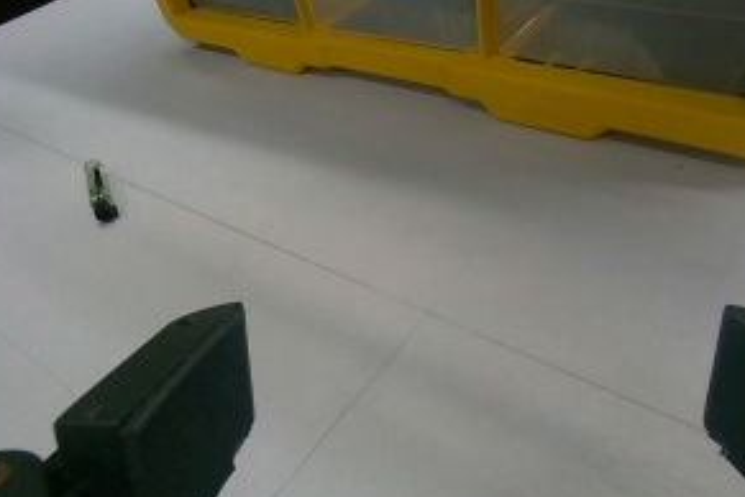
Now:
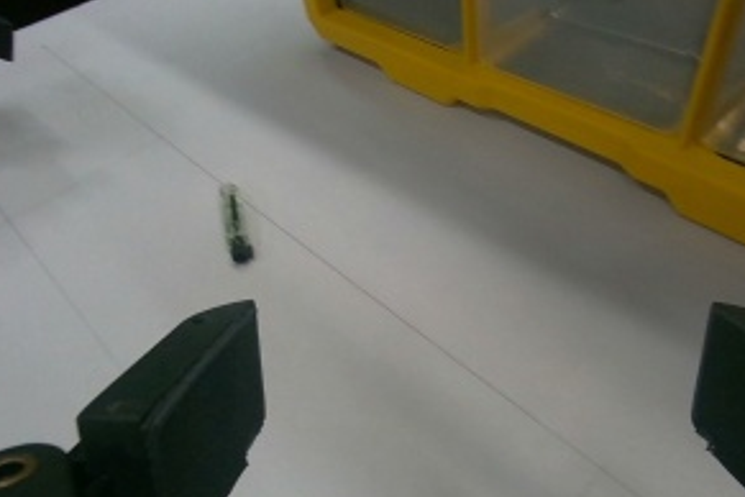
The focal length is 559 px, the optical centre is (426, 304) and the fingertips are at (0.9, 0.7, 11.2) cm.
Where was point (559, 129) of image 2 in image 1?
[391, 70]
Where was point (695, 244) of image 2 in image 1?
[513, 140]
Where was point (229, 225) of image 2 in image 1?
[92, 192]
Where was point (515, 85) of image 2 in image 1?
[348, 39]
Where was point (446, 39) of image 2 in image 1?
[287, 14]
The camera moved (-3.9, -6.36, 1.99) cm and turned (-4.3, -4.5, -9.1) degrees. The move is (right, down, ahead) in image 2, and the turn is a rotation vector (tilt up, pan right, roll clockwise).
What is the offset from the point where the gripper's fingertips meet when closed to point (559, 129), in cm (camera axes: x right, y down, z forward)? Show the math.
Match in image 1: (391, 70)
Lens distortion: small
Corrected for the turn = (391, 70) rotated by (4.3, 4.5, 9.1) degrees = (477, 20)
Shift in y = 20 - 129 = -109 px
Pixels from centre = 20 - 304 = -284 px
Depth = (focal length · move down - pixels from centre · move ahead) / shift = (559 · (-6.36) - (-284) · 1.99) / (-109) = (-3555.24 - (-565.16)) / (-109) = -2990.08 / (-109) = 27.4 cm
Right of the camera = (x - centre x) · depth / focal length = (559 - 426) · 27.4 / 559 = 6.5 cm
Down from the camera = (y - centre y) · depth / focal length = (129 - 304) · 27.4 / 559 = -8.6 cm
Offset = (right, down, depth) - fingertips = (6.5, -8.6, 27.4) - (0.9, 0.7, 11.2) = (5.6, -9.3, 16.2) cm
Would closing now pinch that exact spot? no
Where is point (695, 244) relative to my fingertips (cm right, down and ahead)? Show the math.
Match in image 1: (513, 140)
Lens distortion: small
Corrected for the turn = (513, 140) rotated by (4.3, 4.5, 9.1) degrees = (591, 110)
Shift in y = 110 - 244 = -134 px
Pixels from centre = 110 - 304 = -194 px
Depth = (focal length · move down - pixels from centre · move ahead) / shift = (559 · (-6.36) - (-194) · 1.99) / (-134) = (-3555.24 - (-386.06)) / (-134) = -3169.18 / (-134) = 23.7 cm
Right of the camera = (x - centre x) · depth / focal length = (695 - 426) · 23.7 / 559 = 11.4 cm
Down from the camera = (y - centre y) · depth / focal length = (244 - 304) · 23.7 / 559 = -2.5 cm
Offset = (right, down, depth) - fingertips = (11.4, -2.5, 23.7) - (0.9, 0.7, 11.2) = (10.5, -3.2, 12.5) cm
Would closing now pinch that exact spot? no
